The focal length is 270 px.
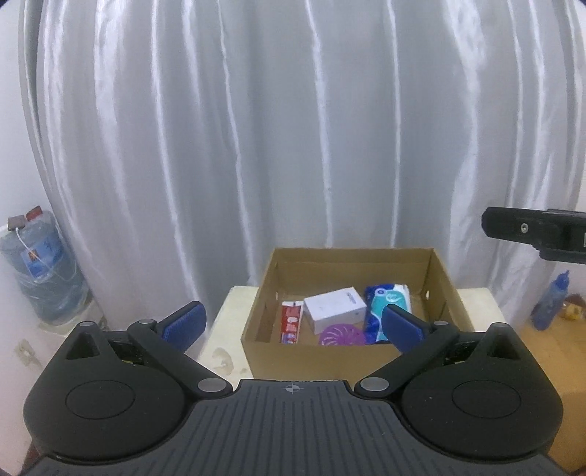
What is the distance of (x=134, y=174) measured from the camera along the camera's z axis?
1.961 feet

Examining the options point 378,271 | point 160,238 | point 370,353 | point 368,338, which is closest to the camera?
point 370,353

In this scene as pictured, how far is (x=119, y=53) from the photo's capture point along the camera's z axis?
45.7 cm

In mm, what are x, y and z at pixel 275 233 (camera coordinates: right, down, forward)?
(-34, -8, 598)

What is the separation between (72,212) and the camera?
63.7cm

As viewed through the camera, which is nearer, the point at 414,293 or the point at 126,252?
the point at 414,293

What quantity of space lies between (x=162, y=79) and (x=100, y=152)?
0.260 metres

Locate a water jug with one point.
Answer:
[40,267]

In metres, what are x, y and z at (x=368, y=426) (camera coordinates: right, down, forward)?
(0.016, 0.039, 0.045)

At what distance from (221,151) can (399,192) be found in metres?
0.398

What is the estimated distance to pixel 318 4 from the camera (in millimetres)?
411

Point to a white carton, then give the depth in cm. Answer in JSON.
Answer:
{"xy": [335, 308], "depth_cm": 39.0}

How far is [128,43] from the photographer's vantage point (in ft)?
1.465

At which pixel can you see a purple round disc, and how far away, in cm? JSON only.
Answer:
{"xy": [342, 334], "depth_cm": 33.0}

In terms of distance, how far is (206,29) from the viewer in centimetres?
47.0

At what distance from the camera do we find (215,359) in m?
0.359

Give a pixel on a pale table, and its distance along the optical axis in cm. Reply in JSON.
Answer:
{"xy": [227, 330], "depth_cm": 40.9}

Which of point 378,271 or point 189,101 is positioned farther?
point 189,101

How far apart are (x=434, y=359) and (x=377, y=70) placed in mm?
556

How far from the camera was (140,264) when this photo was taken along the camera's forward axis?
70.9cm

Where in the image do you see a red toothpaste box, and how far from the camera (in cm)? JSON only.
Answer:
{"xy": [292, 322], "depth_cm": 39.1}

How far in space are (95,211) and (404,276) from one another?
31.96 inches

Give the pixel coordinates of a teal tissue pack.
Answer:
(386, 301)
